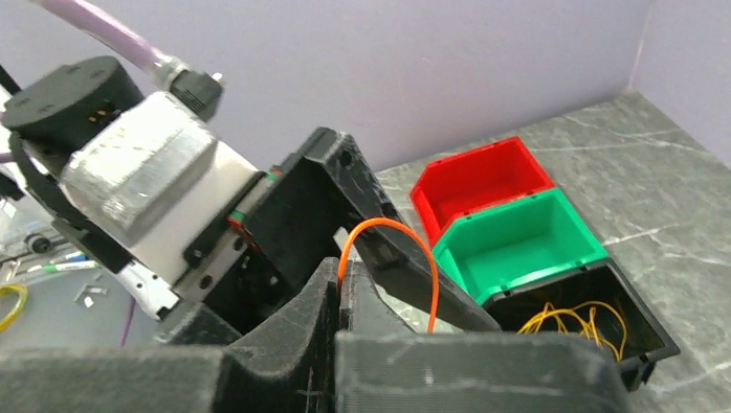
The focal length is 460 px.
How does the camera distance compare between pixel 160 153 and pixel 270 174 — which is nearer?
pixel 160 153

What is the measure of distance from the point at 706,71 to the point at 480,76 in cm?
31.7

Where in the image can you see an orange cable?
(435, 278)

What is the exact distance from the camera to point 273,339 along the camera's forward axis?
0.079 meters

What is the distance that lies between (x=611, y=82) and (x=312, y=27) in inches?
21.34

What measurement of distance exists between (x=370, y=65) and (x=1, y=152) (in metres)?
0.491

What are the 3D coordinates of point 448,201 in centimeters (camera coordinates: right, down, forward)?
(13.3, -0.8, 72.6)

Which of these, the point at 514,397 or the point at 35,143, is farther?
the point at 35,143

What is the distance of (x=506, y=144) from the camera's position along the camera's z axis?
671 mm

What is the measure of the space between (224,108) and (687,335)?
67.9 cm

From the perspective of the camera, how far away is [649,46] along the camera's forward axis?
75.2 centimetres

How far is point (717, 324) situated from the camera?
0.508 metres

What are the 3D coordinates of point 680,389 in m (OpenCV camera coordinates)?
(0.332, 0.193, 0.473)

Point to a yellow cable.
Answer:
[582, 325]

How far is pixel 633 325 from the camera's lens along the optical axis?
1.581ft

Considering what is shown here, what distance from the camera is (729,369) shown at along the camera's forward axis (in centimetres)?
47.5

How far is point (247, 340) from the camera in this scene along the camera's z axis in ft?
0.263

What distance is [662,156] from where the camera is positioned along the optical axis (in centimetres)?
68.8

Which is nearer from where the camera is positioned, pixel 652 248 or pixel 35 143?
pixel 35 143
